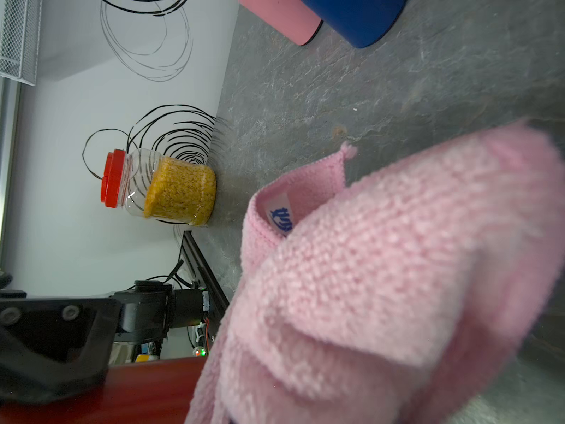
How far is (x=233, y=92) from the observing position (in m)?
0.536

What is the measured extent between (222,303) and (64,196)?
47.5 cm

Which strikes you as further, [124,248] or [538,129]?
[124,248]

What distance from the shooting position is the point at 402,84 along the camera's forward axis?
188mm

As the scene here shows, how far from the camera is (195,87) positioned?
2.131 ft

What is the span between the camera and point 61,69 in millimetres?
520

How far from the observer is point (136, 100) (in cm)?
59.6

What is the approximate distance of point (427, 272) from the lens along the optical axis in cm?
4.4

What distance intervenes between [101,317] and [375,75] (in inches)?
10.13

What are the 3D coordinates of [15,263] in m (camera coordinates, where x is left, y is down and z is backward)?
(0.611, 0.109, -0.556)

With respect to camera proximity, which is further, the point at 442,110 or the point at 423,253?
the point at 442,110

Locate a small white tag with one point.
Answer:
[281,215]

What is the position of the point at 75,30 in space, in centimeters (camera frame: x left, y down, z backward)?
(44.5, -36.3, -51.7)

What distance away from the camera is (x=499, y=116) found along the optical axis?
0.441ft

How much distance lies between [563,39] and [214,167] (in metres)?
0.556

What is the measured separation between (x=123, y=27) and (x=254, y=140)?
0.452 m

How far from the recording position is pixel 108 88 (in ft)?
1.856

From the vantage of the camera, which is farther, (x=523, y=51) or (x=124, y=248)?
(x=124, y=248)
